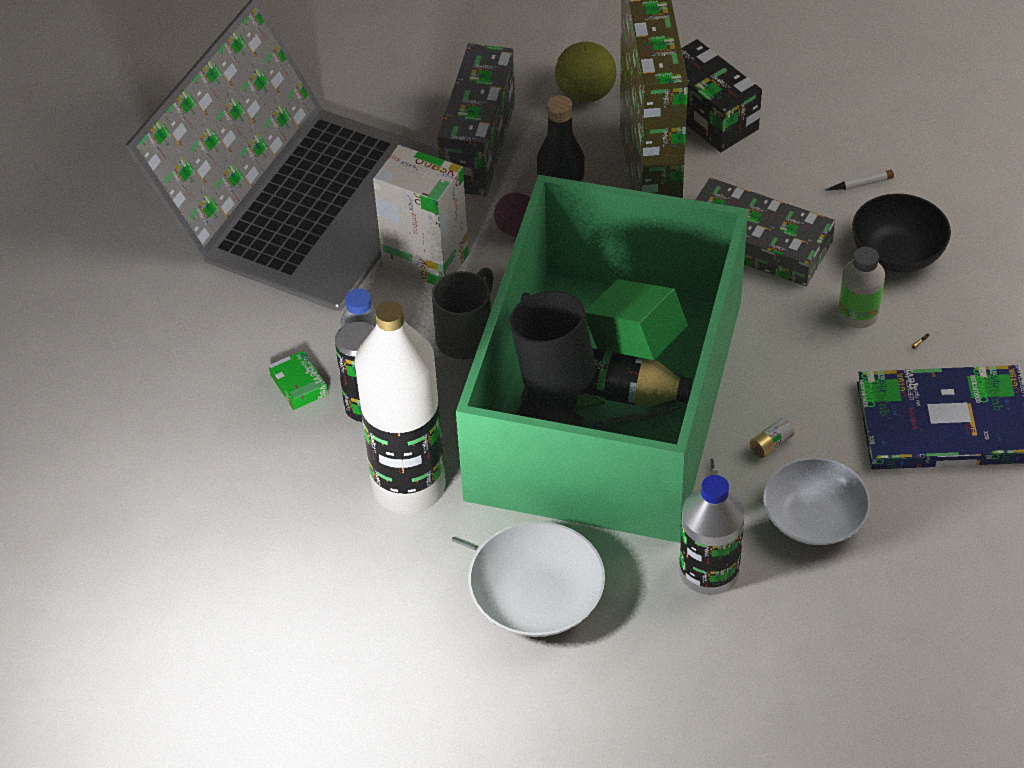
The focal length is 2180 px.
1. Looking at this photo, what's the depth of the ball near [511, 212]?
2.79 m.
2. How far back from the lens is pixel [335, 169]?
2.91 m.
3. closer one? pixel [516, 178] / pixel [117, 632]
Pixel [117, 632].
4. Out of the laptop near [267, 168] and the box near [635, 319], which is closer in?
The box.
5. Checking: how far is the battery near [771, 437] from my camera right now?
2.58 m.
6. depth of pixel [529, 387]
2.53 m.
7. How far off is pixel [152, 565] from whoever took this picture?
2.52 m.
